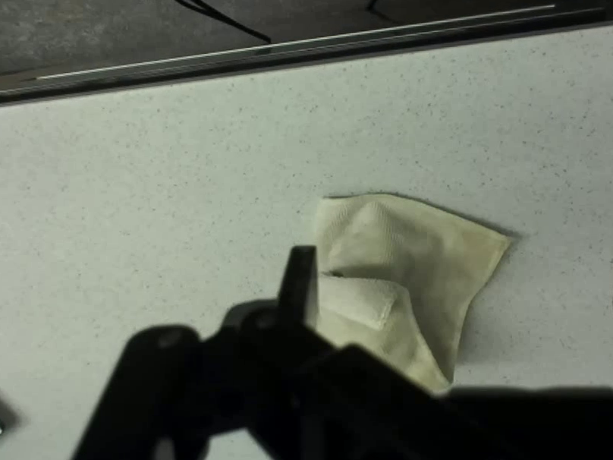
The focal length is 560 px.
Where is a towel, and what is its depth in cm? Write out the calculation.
Pixel: (422, 259)
Edges: (315, 246), (466, 311)
Span in pixels = √((466 - 315)² + (311 - 246)²) = 164 px
Real span ≈ 12.9 cm
Depth = focal length × real span / span in pixels = 560 × 12.9 / 164 = 44.0 cm
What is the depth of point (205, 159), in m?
0.426
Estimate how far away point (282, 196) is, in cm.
43.2
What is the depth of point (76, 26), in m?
1.229
